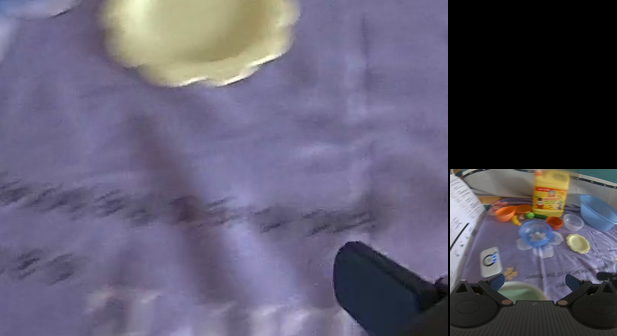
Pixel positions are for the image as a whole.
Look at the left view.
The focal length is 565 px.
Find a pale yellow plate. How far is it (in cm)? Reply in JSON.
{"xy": [201, 15], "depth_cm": 30.0}
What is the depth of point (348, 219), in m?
0.229
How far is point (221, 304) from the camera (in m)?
0.215
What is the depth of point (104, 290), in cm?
22.3
